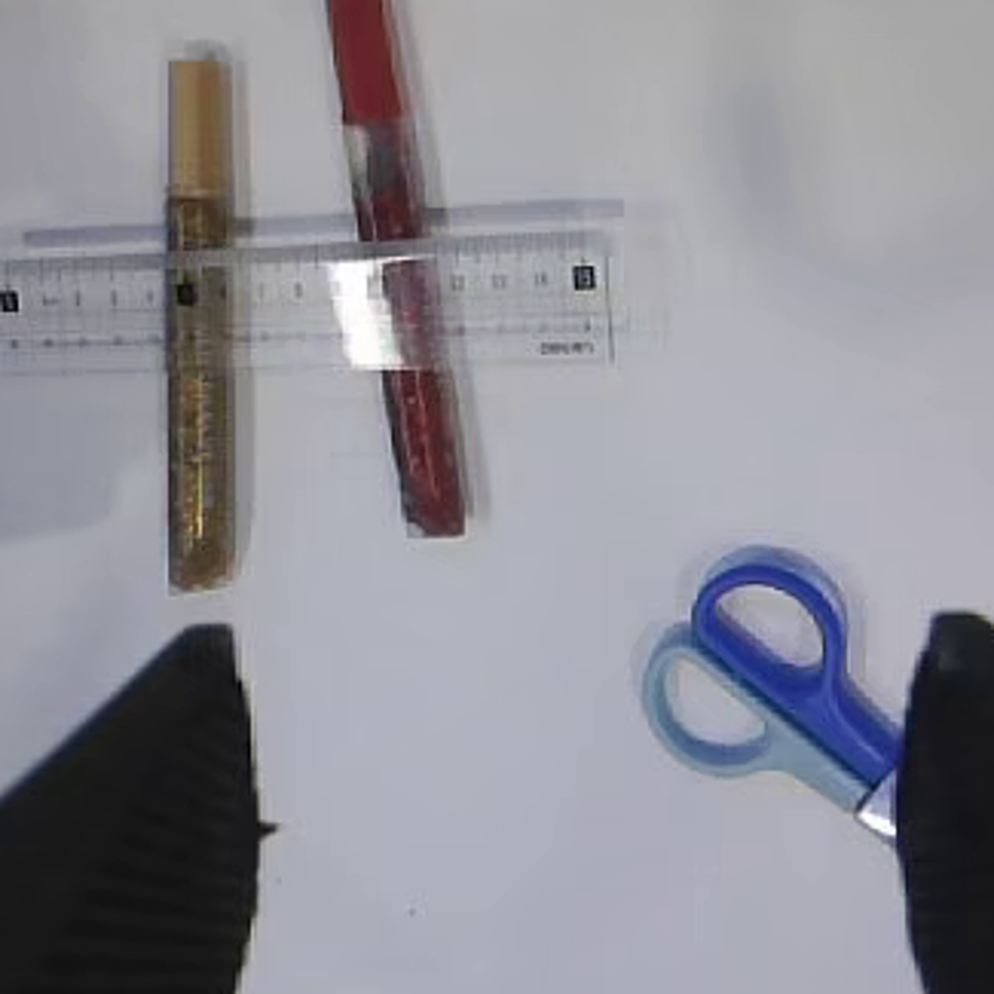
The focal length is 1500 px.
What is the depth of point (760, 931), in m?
0.347
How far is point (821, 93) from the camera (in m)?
0.319
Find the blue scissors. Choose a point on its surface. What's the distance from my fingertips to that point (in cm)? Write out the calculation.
Where the fingertips would meet: pixel (566, 661), depth ≈ 12.1 cm
Blue scissors: pixel (824, 738), depth ≈ 33.0 cm
Forward = object depth - fingertip depth = 33.0 - 12.1 = 20.9 cm
Right of the fingertips ≈ 5.5 cm
Down from the fingertips ≈ 6.1 cm
Total distance = sqrt(forward^2 + right^2 + down^2) = sqrt(20.9^2 + 5.5^2 + 6.1^2) = 22.5 cm
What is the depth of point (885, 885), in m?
0.336
